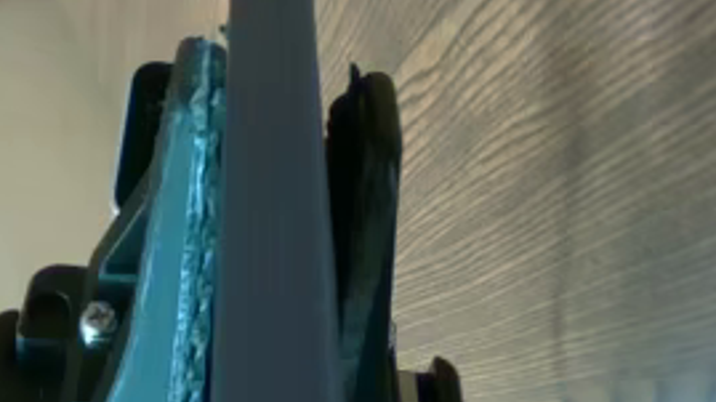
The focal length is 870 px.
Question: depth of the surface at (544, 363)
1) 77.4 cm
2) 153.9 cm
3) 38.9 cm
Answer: 3) 38.9 cm

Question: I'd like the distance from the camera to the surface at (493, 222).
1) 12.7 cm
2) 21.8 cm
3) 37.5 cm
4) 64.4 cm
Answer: 3) 37.5 cm

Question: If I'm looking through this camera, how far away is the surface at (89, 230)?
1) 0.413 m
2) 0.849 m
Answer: 2) 0.849 m

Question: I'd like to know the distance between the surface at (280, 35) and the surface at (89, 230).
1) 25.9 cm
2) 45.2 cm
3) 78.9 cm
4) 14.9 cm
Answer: 3) 78.9 cm

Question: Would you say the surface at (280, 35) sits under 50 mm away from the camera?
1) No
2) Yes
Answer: 1) No

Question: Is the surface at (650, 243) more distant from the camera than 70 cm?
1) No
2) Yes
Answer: 1) No

